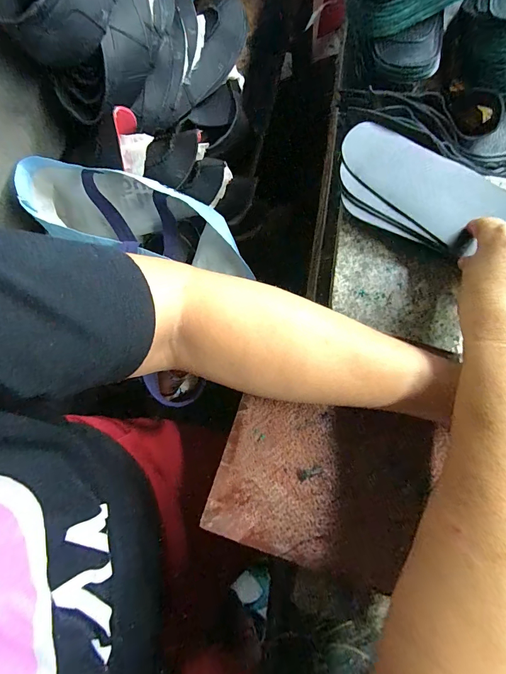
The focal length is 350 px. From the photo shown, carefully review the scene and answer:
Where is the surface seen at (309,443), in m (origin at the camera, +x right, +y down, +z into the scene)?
(0.043, 0.077, 0.283)

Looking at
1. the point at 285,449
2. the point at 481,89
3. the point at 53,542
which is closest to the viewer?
the point at 53,542

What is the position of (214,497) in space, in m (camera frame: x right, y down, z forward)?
(-0.028, 0.113, 0.276)

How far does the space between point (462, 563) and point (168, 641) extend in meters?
0.301

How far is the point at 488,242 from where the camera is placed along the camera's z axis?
9.15 inches

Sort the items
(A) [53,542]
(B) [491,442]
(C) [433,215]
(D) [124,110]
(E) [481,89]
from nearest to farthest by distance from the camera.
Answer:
(B) [491,442], (A) [53,542], (C) [433,215], (E) [481,89], (D) [124,110]

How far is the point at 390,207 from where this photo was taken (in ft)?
1.041

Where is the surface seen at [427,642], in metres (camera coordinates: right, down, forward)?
(0.079, 0.134, 0.181)

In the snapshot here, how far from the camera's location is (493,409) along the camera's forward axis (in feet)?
0.658

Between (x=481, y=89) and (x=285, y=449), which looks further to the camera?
(x=481, y=89)

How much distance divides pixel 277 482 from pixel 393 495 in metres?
0.087

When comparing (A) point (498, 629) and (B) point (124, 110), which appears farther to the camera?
(B) point (124, 110)

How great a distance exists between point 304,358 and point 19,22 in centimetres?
50.1

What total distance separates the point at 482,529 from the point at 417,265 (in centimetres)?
22.4

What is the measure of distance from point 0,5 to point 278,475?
591 mm

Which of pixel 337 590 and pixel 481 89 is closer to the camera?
pixel 337 590

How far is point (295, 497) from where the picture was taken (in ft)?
0.906

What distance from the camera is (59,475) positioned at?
0.228 metres

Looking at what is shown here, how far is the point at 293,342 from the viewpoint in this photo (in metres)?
0.235

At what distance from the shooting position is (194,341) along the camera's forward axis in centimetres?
23.5

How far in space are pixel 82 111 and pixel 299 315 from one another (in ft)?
1.636

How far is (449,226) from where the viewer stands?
315 mm

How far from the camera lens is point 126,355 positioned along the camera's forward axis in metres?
0.215
